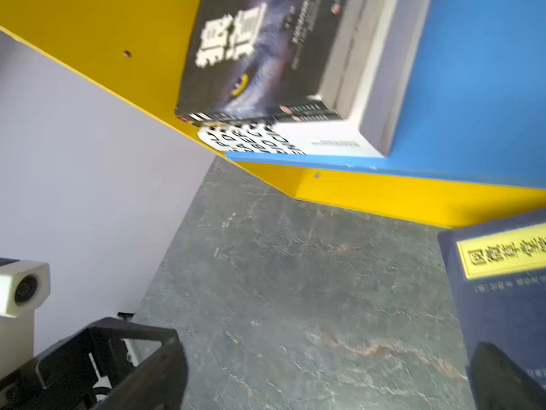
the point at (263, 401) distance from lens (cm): 40.5
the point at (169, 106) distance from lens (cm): 33.8
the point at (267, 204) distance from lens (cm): 52.8
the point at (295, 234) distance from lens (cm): 45.9
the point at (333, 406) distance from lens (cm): 33.7
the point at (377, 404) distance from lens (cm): 30.4
